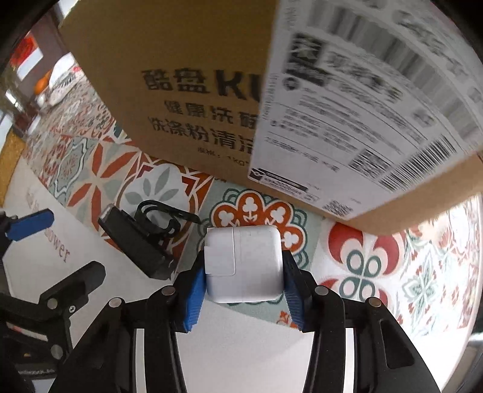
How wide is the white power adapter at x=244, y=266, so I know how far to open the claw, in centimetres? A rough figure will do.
Roughly 4 cm.

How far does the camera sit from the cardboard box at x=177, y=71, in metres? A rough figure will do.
Roughly 0.05 m.

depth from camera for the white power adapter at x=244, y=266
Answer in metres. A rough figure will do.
Roughly 0.10 m.

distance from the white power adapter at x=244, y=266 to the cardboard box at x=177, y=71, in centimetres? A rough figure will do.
Roughly 10 cm.

